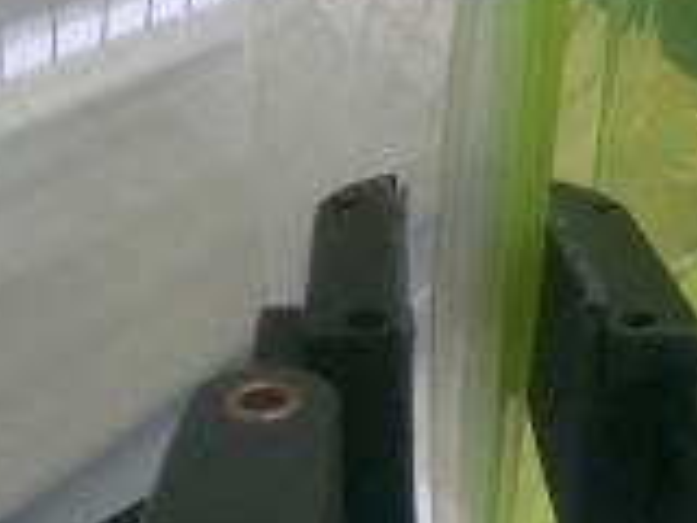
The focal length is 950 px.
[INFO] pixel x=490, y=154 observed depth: 0.097 m
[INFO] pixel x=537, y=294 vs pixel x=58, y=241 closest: pixel x=537, y=294
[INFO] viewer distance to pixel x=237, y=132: 0.415 m
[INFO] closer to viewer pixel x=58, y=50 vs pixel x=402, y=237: pixel x=402, y=237
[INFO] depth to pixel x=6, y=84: 0.397 m
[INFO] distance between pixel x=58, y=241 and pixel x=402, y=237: 0.272 m
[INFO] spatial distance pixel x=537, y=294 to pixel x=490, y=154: 0.016 m
